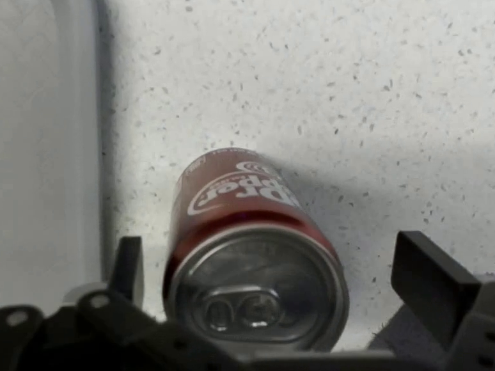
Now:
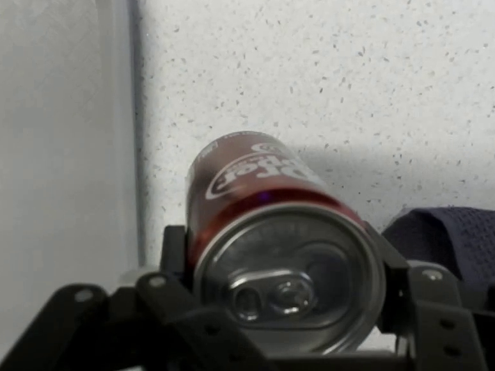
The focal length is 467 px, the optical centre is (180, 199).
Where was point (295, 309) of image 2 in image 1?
moved
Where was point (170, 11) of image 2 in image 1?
[149, 28]
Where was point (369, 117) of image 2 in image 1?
[395, 165]
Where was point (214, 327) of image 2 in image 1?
on the gripper
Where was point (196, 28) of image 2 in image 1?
[182, 51]
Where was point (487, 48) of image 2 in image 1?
out of view
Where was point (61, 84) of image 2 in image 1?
[9, 117]
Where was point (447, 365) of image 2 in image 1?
on the gripper
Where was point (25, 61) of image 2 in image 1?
out of view
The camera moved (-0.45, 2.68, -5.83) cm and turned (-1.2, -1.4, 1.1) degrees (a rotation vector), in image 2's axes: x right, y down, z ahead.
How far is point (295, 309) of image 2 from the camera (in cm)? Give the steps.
Match in image 1: it moved, so can't triangulate
Depth by eye ≈ 14.1 cm
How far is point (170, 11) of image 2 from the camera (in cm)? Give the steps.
Match in image 1: (149, 28)
Lens distortion: small
With the camera's turn undone = (149, 28) rotated by (1.2, 1.4, -1.1) degrees = (157, 18)
Disparity in x = 157 - 170 = -13 px
Pixels from centre = 157 - 180 = -23 px
Depth = (focal length · move right - pixels from centre · move ahead) / disparity = (467 · (-0.45) - (-23) · (-5.83)) / (-13) = (-210.15 - 134.09) / (-13) = -344.24 / (-13) = 26.5 cm
